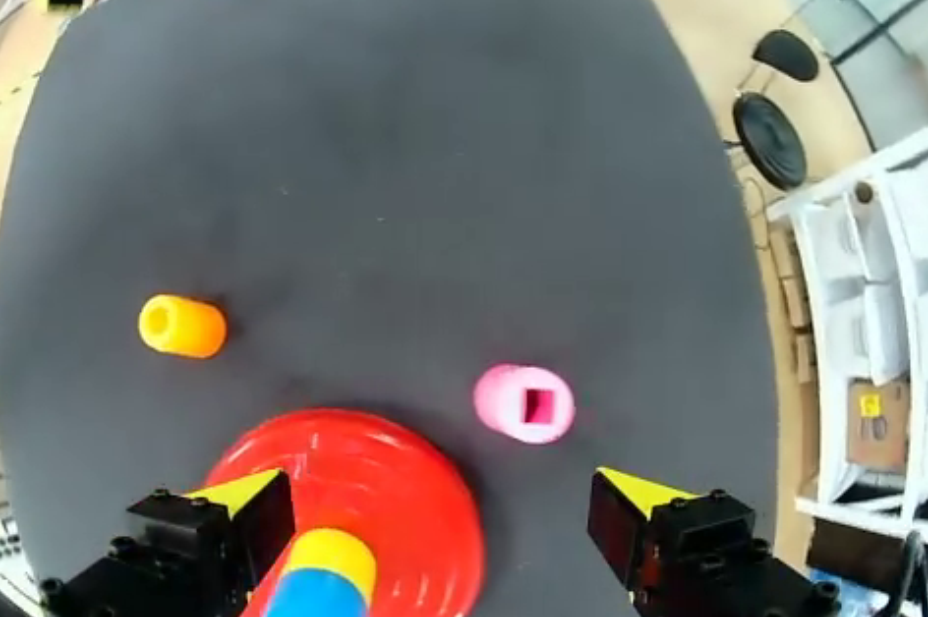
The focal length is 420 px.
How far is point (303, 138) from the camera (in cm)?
24.1
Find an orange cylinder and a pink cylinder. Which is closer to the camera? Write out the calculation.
Orange cylinder: at (175, 325), depth ≈ 17.1 cm
Pink cylinder: at (525, 403), depth ≈ 20.3 cm
Compare the depths: 17.1 < 20.3
Closer to the camera: orange cylinder
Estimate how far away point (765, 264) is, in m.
1.127
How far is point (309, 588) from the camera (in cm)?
13.7
